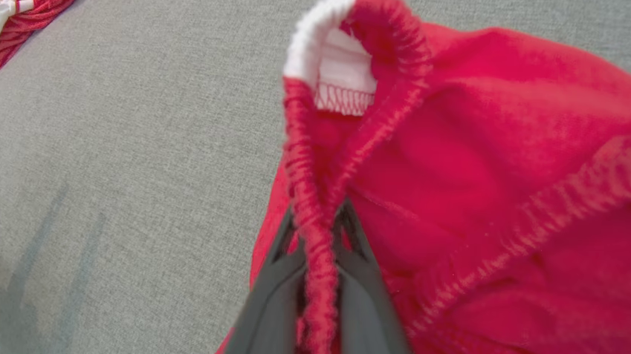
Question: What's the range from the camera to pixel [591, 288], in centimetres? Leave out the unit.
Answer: 10.5

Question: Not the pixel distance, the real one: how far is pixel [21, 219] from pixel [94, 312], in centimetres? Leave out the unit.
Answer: 10.0

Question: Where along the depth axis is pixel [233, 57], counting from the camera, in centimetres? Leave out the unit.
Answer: 21.6

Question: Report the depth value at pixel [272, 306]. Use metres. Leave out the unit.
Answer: 0.068

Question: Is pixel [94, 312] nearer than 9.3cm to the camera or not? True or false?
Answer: false

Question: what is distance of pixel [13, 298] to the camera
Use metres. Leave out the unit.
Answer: 0.225

